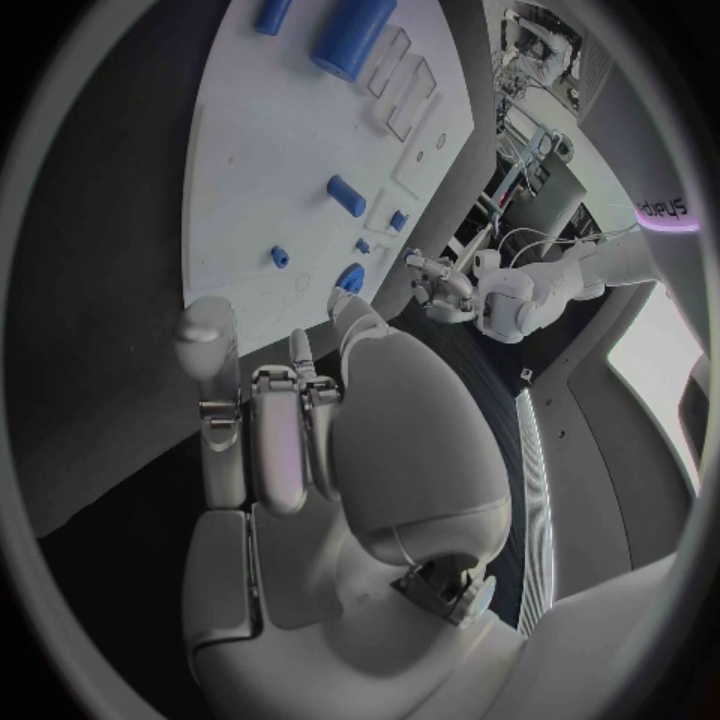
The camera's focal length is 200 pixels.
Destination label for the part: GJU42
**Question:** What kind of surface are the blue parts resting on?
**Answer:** They are resting on a flat, pale white or grey tabletop.

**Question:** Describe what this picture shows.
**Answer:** A wide-angle view past a grey robot hand shows a pale work surface with blue parts and clear pieces on it, with another robot arm and equipment off to the right.

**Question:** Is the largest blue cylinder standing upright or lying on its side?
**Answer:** The largest blue cylinder is lying on its side.

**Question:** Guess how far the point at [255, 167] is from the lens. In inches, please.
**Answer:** 3.9 inches.

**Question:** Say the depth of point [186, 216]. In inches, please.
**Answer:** 3.5 inches.

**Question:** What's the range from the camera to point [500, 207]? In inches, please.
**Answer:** 42.4 inches.

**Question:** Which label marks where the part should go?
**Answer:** GJU42

